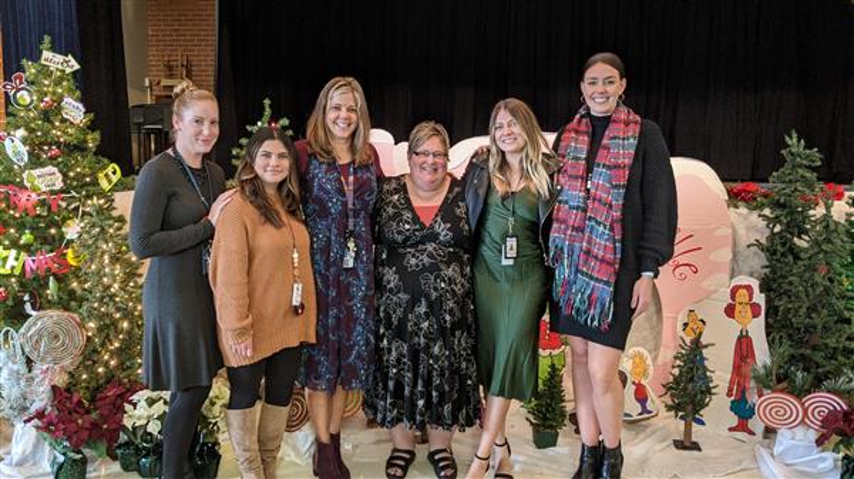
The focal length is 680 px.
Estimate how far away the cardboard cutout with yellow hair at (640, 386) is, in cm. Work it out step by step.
Edge pixels: (639, 347), (641, 421)
Physical size ≈ 37.1 cm
Apparent size = √((641 - 639)² + (421 - 347)²) = 74 px
Depth = focal length · physical size / apparent size = 680 · 37.1 / 74 = 340.9 cm
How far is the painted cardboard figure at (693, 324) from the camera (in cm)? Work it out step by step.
Edge pixels: (692, 309), (692, 339)
Physical size ≈ 15.0 cm
Apparent size = 339 - 309 = 30 px
Depth = focal length · physical size / apparent size = 680 · 15.0 / 30 = 340.0 cm
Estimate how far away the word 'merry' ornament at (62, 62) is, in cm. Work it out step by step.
Edge pixels: (40, 57), (80, 66)
Physical size ≈ 18.7 cm
Apparent size = √((80 - 40)² + (66 - 57)²) = 41 px
Depth = focal length · physical size / apparent size = 680 · 18.7 / 41 = 310.1 cm
